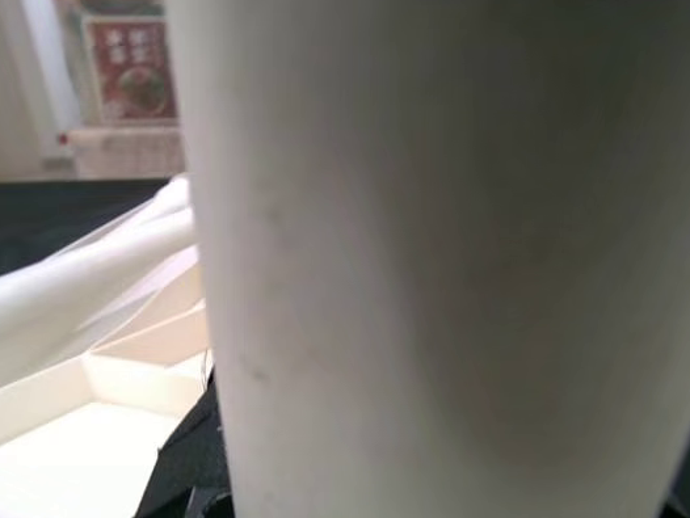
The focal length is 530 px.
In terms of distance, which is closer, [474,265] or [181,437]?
[474,265]

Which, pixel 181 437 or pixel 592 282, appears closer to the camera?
pixel 592 282

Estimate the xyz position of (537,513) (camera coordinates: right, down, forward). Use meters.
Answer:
(0.022, 0.029, 0.060)

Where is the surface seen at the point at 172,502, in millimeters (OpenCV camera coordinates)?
(-20, 29, 61)

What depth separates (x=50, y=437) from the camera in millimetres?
275

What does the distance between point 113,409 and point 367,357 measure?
286mm

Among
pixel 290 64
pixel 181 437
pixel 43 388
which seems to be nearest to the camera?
pixel 290 64

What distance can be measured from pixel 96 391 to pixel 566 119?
322 mm

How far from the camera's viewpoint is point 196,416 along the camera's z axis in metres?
0.072

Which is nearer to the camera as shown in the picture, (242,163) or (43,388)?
(242,163)

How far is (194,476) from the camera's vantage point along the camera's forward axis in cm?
6.4

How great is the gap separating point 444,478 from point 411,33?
45 mm

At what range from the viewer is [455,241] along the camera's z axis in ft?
0.160

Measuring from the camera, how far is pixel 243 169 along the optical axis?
4.9cm

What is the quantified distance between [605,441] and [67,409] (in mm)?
306

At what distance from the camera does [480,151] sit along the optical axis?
0.045 meters

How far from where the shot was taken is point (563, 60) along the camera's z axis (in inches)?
1.63

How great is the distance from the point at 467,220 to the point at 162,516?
0.048m

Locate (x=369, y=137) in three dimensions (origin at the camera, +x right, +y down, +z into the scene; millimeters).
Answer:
(2, -11, 46)

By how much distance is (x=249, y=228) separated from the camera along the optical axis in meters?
0.051

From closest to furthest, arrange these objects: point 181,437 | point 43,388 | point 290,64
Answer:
point 290,64 → point 181,437 → point 43,388

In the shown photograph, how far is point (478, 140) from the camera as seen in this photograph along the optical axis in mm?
45
